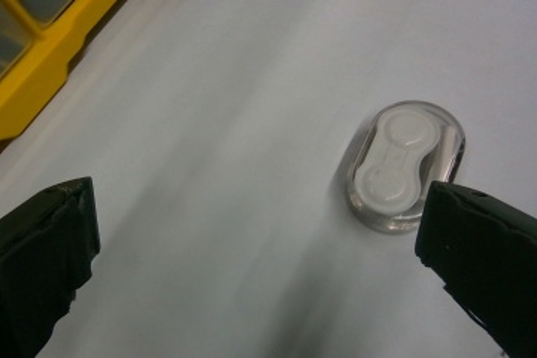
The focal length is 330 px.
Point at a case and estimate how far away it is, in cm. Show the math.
Pixel: (404, 164)
Opposite edges: (360, 218), (443, 108)
Apparent span = sqrt((443 - 360)^2 + (218 - 108)^2) = 138 px
True span ≈ 6.6 cm
Depth = focal length * true span / apparent span = 330 * 6.6 / 138 = 15.8 cm
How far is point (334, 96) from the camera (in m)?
0.185
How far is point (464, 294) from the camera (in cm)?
7.6
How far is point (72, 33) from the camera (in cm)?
21.4
